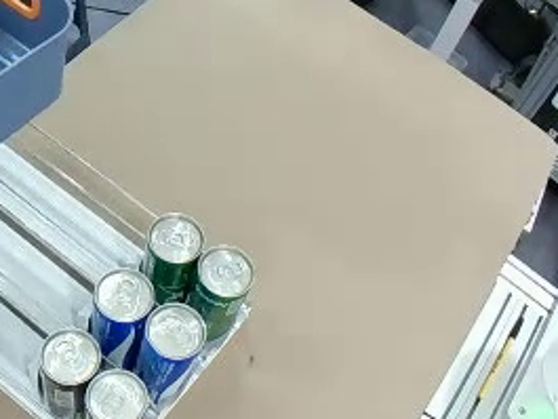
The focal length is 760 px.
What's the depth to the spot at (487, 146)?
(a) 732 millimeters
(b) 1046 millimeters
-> (b) 1046 millimeters
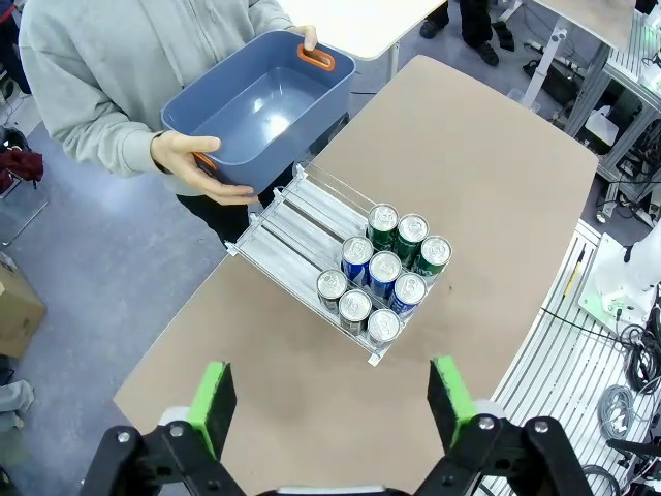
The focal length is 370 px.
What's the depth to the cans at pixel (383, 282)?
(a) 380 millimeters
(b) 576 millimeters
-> (b) 576 millimeters
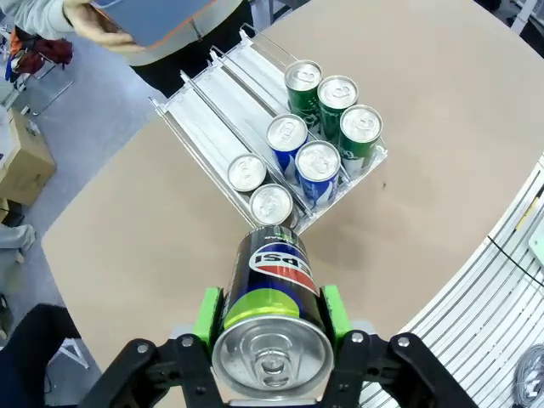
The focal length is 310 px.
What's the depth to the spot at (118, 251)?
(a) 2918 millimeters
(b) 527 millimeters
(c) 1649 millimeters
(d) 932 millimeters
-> (b) 527 millimeters
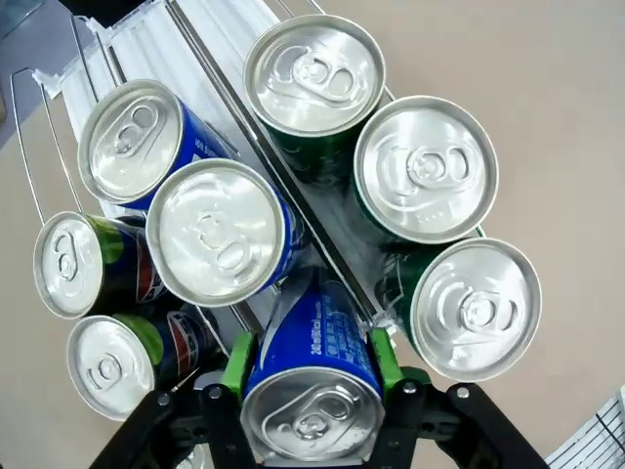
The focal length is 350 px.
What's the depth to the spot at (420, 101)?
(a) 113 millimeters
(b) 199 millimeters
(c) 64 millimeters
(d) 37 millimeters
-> (a) 113 millimeters
